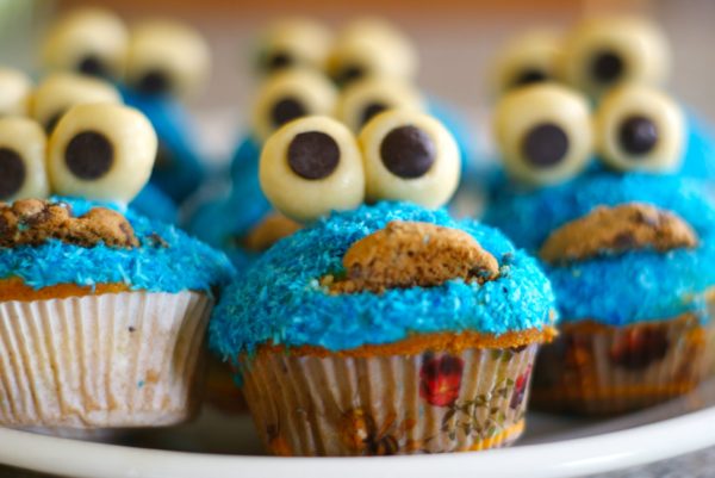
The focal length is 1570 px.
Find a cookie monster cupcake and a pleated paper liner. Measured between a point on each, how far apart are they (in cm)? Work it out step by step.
Cookie monster cupcake: at (380, 300), depth ≈ 30.7 cm
Pleated paper liner: at (389, 401), depth ≈ 31.9 cm
Gap in the image plane ≈ 2.1 cm
Depth gap = 31.9 - 30.7 = 1.2 cm
Distance = √(gap in the image plane² + depth gap²) = √(2.1² + 1.2²) = 2.4 cm
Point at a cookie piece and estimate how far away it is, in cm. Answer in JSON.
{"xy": [414, 259], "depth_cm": 31.1}
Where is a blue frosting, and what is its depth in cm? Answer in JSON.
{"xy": [372, 315], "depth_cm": 30.6}
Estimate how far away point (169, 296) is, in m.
0.331
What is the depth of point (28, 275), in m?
0.316
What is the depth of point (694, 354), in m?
0.376
